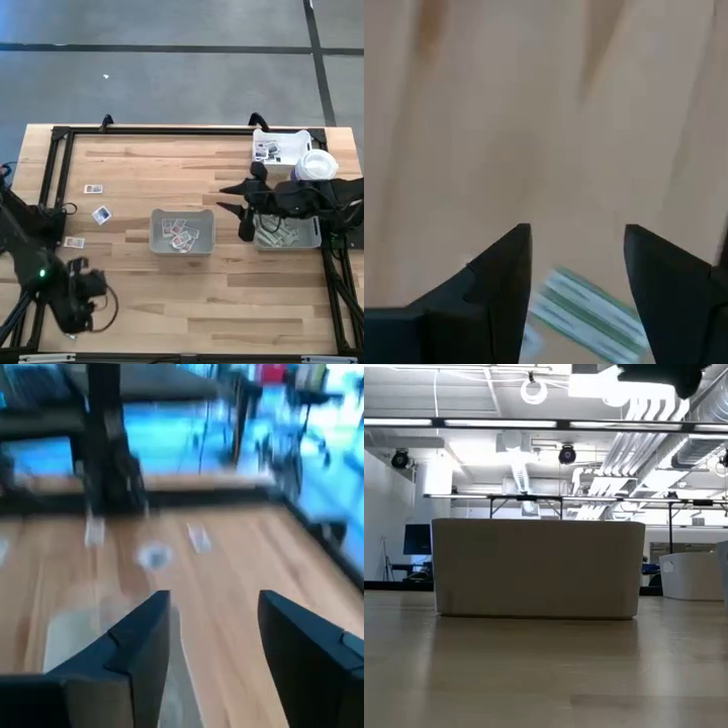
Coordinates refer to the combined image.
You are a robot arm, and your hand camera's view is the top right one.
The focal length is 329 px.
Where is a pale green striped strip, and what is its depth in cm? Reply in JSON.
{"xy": [586, 304], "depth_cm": 22.3}
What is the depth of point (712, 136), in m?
0.226
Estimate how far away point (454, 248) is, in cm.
20.5
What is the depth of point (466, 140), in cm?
19.9
